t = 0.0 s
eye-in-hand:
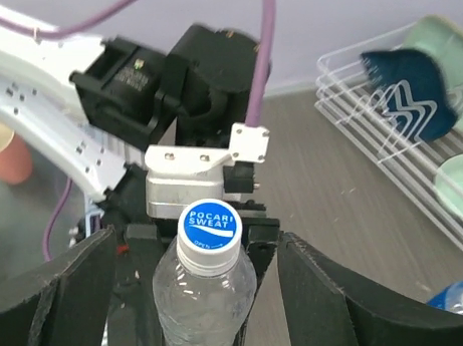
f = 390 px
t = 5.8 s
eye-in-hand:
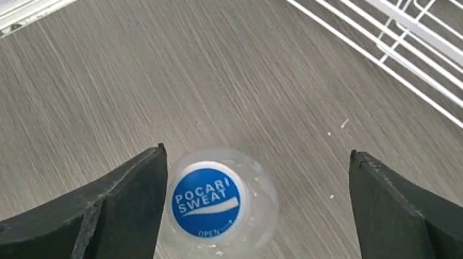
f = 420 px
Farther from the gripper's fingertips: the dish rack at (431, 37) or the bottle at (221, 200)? dish rack
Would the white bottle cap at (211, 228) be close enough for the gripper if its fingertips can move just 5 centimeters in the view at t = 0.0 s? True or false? True.
